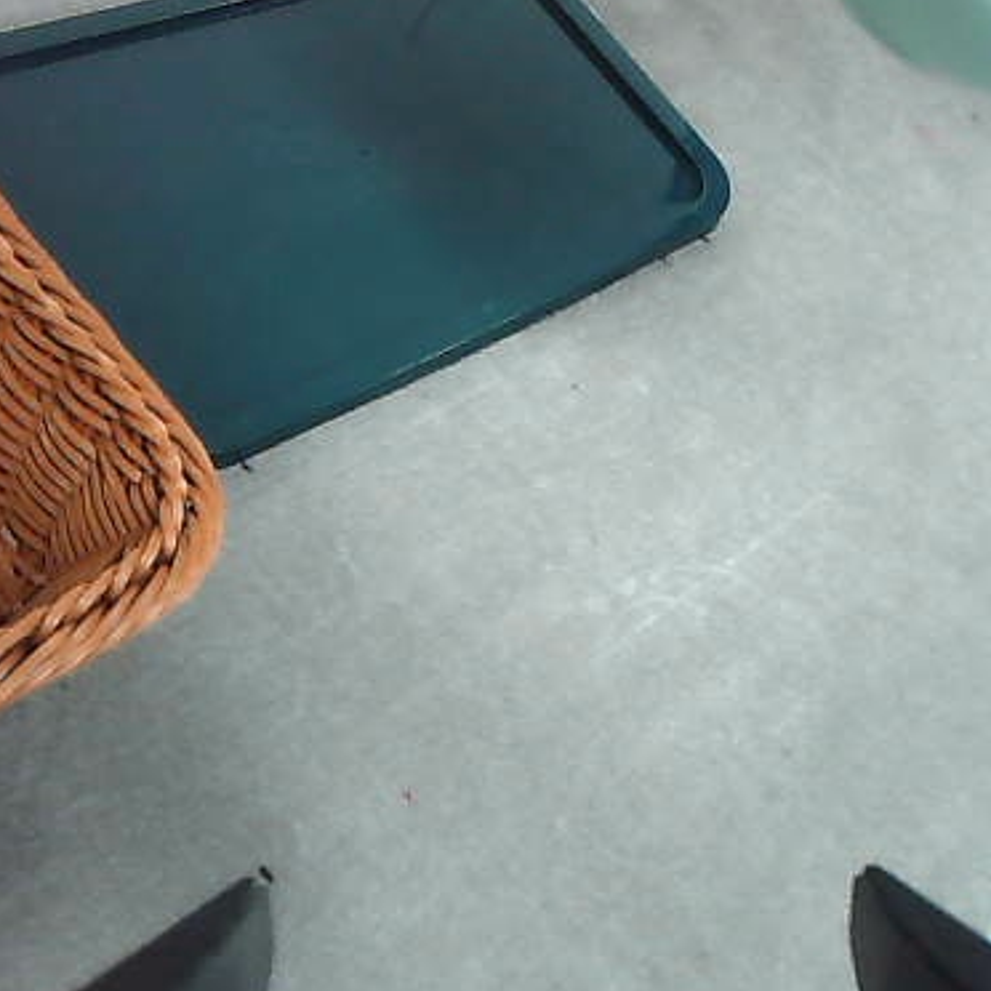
What is the full left/right, up/down, forward/back move of the jaws toward the dark tray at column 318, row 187, in centimetres?
That's 8.5 cm to the left, 6.3 cm up and 33.4 cm forward.

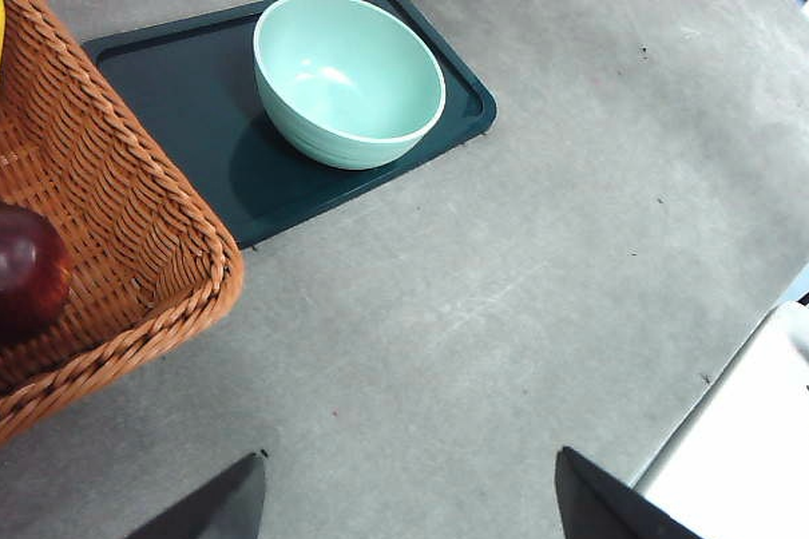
What is the full left/right, up/down, forward/back move of the jaws toward the dark tray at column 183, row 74, in centimetres?
That's 14.9 cm to the left, 8.3 cm up and 32.1 cm forward.

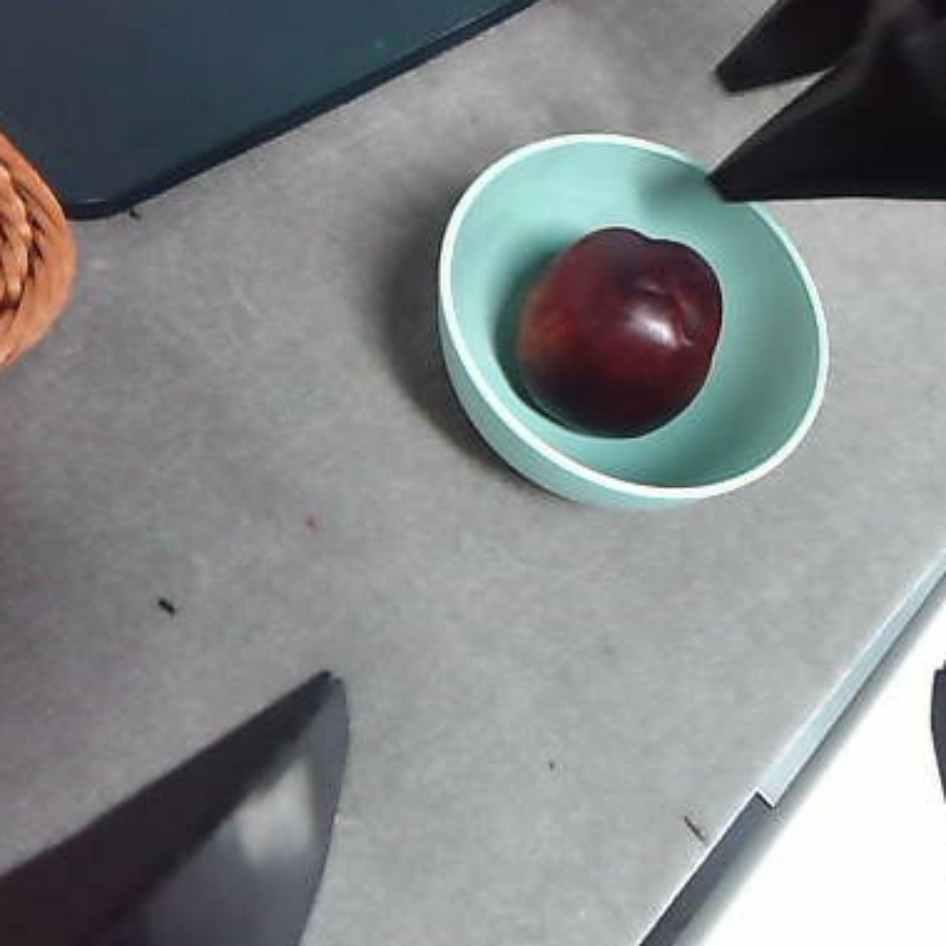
What is the full left/right, up/down, forward/back move of the jaws toward the bowl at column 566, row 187, in centimetres?
That's 2.6 cm to the left, 1.6 cm up and 26.1 cm forward.

